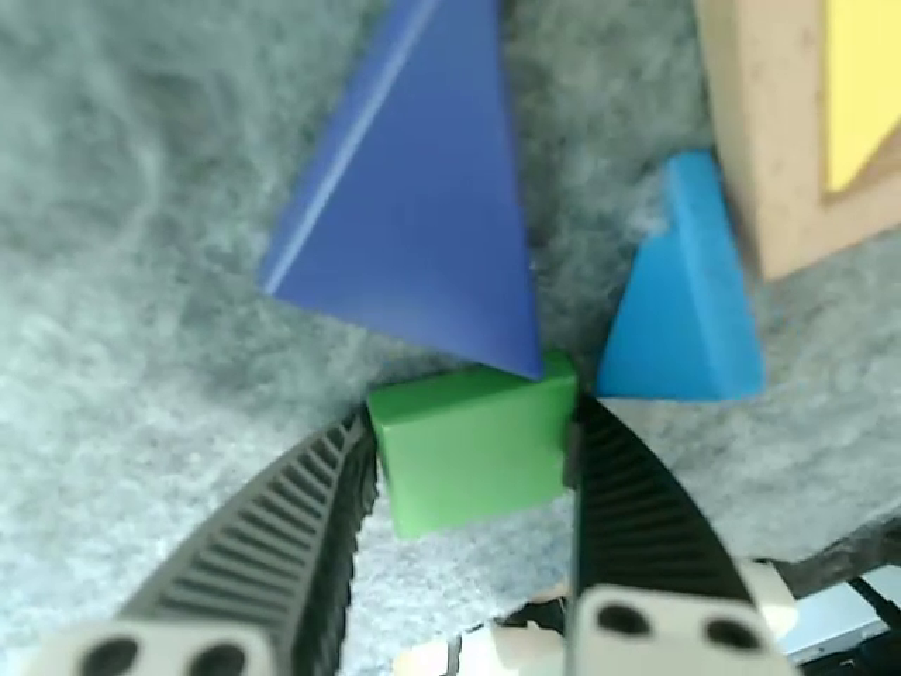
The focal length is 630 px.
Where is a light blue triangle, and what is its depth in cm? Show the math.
Pixel: (682, 296)
Endpoints: (679, 154), (679, 399)
Size in the image = 399 - 154 = 245 px
Actual size ≈ 3.6 cm
Depth = focal length · actual size / size in the image = 630 · 3.6 / 245 = 9.3 cm
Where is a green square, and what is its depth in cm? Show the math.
Pixel: (473, 444)
Endpoints: (382, 466), (569, 426)
Size in the image = √((569 - 382)² + (466 - 426)²) = 191 px
Actual size ≈ 3.4 cm
Depth = focal length · actual size / size in the image = 630 · 3.4 / 191 = 11.2 cm
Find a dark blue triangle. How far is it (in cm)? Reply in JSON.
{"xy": [417, 213], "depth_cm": 7.7}
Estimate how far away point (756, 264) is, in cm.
9.5
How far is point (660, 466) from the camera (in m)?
0.101
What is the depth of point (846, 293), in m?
0.117
